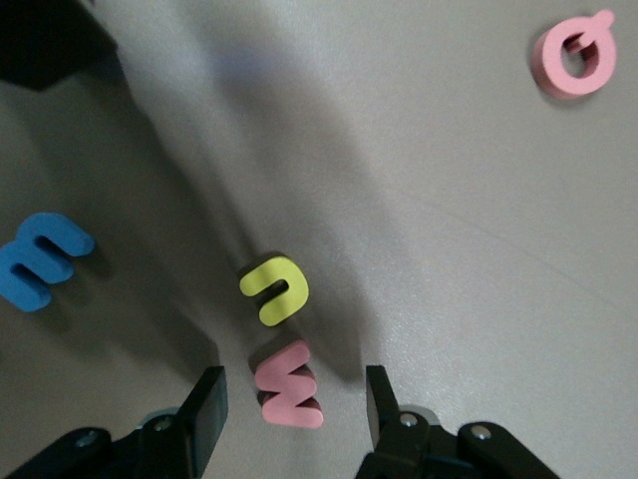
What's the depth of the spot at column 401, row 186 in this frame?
Around 167 mm
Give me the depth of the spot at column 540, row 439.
Around 175 mm
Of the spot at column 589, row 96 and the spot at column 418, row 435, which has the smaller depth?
The spot at column 418, row 435
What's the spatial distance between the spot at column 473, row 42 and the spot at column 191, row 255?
Around 153 mm
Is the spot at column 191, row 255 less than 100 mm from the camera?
No
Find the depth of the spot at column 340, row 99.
Around 164 mm
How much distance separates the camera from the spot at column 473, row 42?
Around 168 mm
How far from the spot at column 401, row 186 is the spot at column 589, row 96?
Around 97 mm
